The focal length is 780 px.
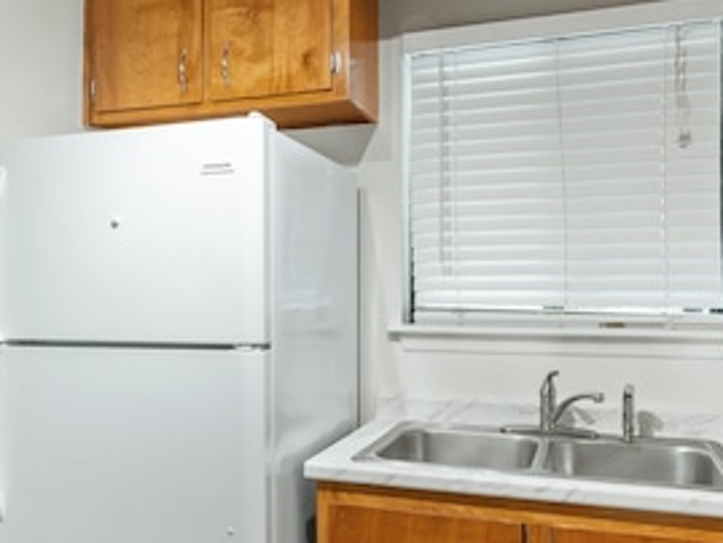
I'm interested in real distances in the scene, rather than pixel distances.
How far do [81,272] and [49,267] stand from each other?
9 cm

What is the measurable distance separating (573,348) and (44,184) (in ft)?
4.86

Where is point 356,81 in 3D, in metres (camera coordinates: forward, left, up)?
(2.22, 0.03, 0.54)

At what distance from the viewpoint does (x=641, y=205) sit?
224cm

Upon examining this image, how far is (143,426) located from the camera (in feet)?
5.69

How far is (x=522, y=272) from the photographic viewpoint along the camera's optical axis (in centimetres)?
234

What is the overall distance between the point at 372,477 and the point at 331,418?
1.31ft

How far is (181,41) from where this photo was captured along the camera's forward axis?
7.44ft

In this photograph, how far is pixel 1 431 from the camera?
1.81 metres

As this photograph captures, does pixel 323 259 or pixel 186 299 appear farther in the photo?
pixel 323 259

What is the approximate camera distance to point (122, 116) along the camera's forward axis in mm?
2333

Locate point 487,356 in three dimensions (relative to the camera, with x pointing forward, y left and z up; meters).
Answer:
(2.31, -0.35, -0.24)

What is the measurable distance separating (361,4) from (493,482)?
1362mm

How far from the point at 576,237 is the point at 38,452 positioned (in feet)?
5.09

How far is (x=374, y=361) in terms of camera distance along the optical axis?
2.40 metres

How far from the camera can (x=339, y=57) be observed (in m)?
2.14

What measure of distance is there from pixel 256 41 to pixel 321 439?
1123 millimetres

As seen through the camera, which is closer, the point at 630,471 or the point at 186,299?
the point at 186,299

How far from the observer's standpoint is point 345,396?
88.7 inches

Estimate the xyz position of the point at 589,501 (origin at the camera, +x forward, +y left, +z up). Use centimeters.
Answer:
(162, -45, -46)

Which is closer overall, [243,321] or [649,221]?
[243,321]
